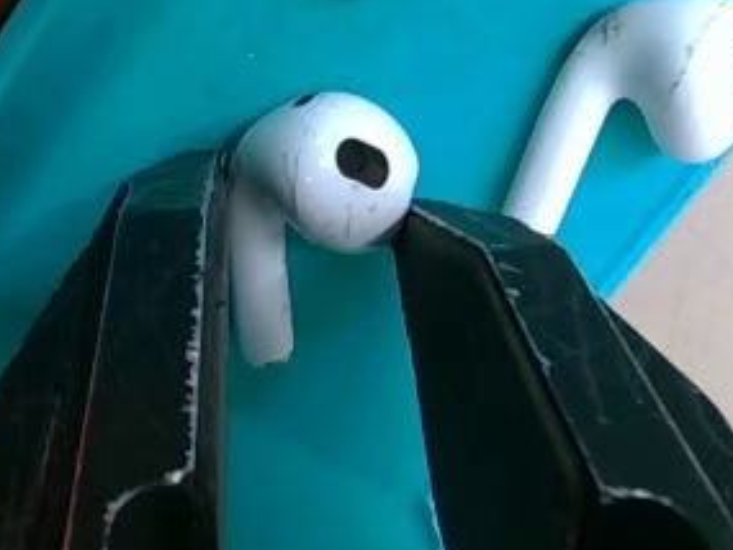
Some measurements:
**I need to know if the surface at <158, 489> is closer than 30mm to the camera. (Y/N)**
N

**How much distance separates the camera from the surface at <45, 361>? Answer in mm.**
68

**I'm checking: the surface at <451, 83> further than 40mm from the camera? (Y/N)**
Y

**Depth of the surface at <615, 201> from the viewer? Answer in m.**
0.114

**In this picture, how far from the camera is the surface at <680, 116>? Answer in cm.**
10.1

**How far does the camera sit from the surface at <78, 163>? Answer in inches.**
3.7

